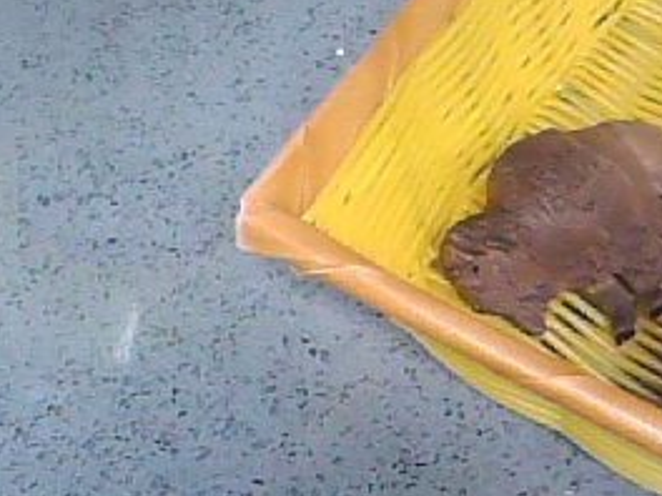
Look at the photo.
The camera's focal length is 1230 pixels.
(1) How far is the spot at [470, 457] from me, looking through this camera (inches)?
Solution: 13.2 in
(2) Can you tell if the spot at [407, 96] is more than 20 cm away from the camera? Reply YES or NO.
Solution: YES
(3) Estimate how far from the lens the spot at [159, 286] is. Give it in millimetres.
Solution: 364 mm
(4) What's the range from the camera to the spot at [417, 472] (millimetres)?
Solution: 332 mm
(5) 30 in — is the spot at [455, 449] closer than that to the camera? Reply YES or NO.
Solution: YES
